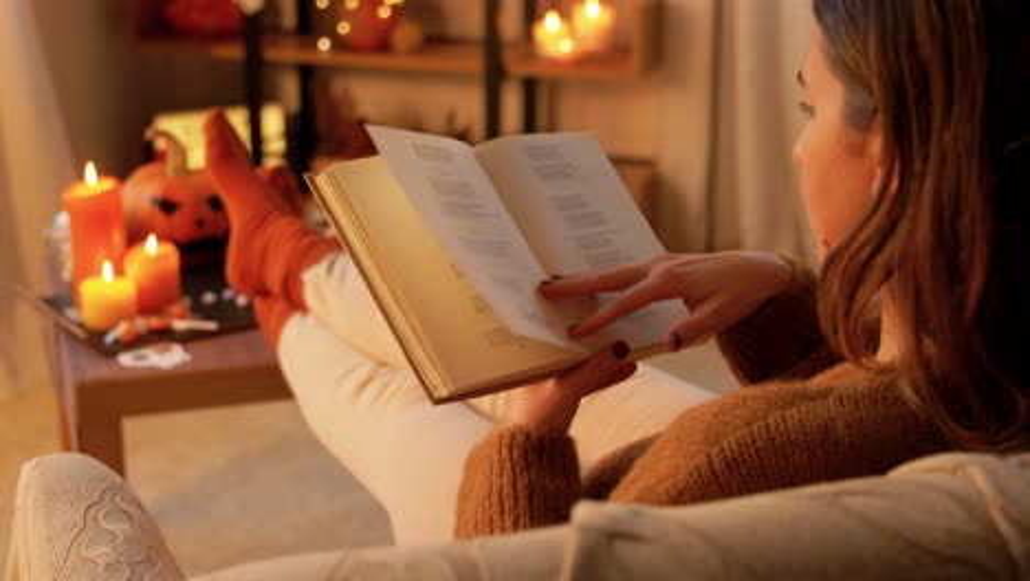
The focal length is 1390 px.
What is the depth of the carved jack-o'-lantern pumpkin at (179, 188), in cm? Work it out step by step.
Edge pixels: (173, 134), (173, 243)
Actual size ≈ 16.3 cm
Apparent size = 243 - 134 = 109 px
Distance from the camera = focal length * actual size / apparent size = 1390 * 16.3 / 109 = 207.9 cm
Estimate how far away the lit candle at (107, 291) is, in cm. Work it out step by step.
Edge pixels: (106, 259), (106, 330)
Actual size ≈ 9.2 cm
Apparent size = 330 - 259 = 71 px
Distance from the camera = focal length * actual size / apparent size = 1390 * 9.2 / 71 = 180.1 cm
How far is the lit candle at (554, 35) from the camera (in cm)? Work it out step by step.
Edge pixels: (554, 9), (554, 60)
Actual size ≈ 11.2 cm
Apparent size = 60 - 9 = 51 px
Distance from the camera = focal length * actual size / apparent size = 1390 * 11.2 / 51 = 305.3 cm
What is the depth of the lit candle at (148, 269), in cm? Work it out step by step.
Edge pixels: (151, 233), (151, 314)
Actual size ≈ 10.9 cm
Apparent size = 314 - 233 = 81 px
Distance from the camera = focal length * actual size / apparent size = 1390 * 10.9 / 81 = 187.0 cm
